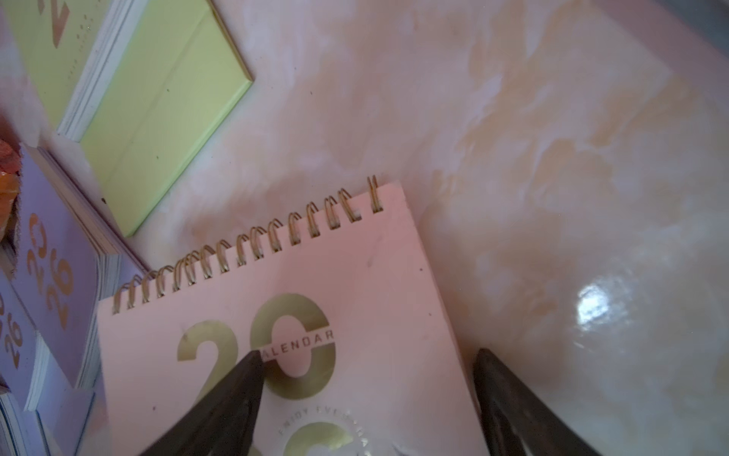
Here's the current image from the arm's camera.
Question: Along the gripper's axis, how far is the pale peach calendar ahead of the jaws, in cm? No need to be exact. Reply in plain English.
Answer: Ignoring sideways offset, the pale peach calendar is ahead of the fingertips along the gripper's pointing direction by 1 cm.

Question: How far left/right must the TCP travel to sit in line with the pale peach calendar, in cm? No need to be exact. Reply in plain English.
Answer: I need to move sideways to line up with the pale peach calendar, and the move is 2 cm left.

Question: How far above or below the gripper's pointing line does the pale peach calendar sit in the in-hand camera, in cm? No need to be exact. Reply in plain English.
Answer: The up/down move of the end effector in its own frame that lines it up with the pale peach calendar is 2 cm up.

